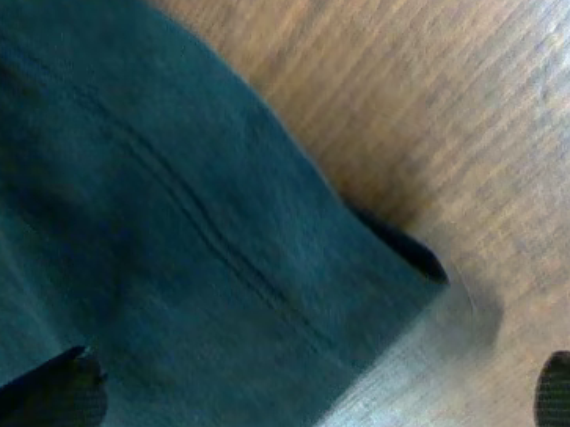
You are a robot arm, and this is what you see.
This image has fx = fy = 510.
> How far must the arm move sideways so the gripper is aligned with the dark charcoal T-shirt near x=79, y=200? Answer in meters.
0.047 m to the left
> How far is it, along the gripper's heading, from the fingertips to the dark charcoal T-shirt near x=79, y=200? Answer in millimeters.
17 mm
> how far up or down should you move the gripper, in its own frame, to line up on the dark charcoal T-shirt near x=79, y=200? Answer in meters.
0.028 m up
